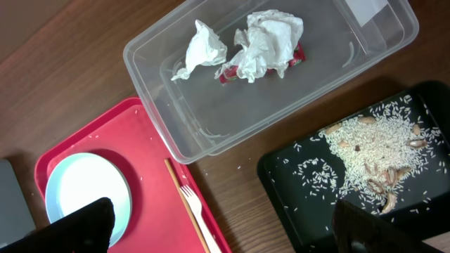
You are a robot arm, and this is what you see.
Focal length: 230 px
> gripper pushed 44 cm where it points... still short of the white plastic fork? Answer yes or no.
no
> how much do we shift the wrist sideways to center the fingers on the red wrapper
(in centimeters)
right 0.7 cm
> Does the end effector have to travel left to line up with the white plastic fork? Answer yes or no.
yes
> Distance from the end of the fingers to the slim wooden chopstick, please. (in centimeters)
32.3 cm
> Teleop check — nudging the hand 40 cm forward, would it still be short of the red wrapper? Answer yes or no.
no
